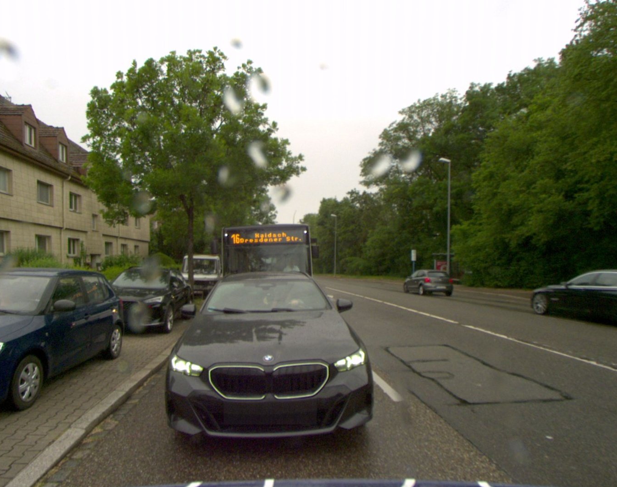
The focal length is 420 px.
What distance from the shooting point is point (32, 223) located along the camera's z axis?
18.4 m

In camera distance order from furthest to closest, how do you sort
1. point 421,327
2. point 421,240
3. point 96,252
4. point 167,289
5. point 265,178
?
point 421,240 > point 96,252 > point 265,178 > point 421,327 > point 167,289

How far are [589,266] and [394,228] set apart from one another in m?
28.4

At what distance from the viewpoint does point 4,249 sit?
16.8m

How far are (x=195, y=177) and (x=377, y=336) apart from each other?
23.2 ft

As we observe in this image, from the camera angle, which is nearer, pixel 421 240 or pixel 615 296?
pixel 615 296

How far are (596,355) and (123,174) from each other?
1325 centimetres

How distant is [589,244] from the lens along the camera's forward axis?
2440cm

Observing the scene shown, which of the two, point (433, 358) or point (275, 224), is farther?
point (275, 224)

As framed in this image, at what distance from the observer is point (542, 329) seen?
10.8 metres

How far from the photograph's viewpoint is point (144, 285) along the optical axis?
33.2 ft

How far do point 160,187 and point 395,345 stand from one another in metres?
8.28

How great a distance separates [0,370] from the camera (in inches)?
144

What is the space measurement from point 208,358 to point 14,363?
2.09m

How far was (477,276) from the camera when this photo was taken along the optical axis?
3410cm

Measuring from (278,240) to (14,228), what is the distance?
13.3 meters

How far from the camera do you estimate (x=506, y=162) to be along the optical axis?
95.9 ft

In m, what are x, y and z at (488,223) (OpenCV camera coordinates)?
(14.05, -1.45, 34.83)

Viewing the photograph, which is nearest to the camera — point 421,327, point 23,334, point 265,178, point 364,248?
point 23,334

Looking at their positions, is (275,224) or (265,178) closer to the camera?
(265,178)

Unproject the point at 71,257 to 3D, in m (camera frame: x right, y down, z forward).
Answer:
(-13.63, 0.83, 22.56)

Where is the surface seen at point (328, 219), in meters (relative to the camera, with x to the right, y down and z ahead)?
(3.18, -4.45, 80.73)

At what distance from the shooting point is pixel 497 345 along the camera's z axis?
8498 mm
